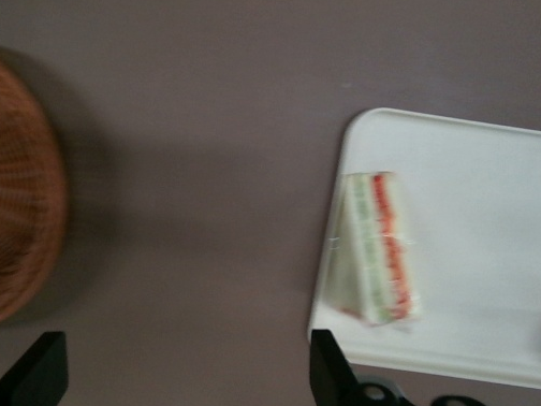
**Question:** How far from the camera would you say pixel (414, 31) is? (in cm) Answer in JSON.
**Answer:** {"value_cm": 39.9}

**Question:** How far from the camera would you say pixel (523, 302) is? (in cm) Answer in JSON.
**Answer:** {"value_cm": 45.5}

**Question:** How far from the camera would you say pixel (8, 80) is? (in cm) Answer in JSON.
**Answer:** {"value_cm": 34.0}

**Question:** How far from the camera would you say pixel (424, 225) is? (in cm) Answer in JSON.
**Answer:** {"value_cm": 43.4}

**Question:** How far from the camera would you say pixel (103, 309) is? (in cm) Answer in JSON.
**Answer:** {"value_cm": 43.7}

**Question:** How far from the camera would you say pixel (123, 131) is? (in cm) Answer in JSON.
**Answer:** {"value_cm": 40.2}

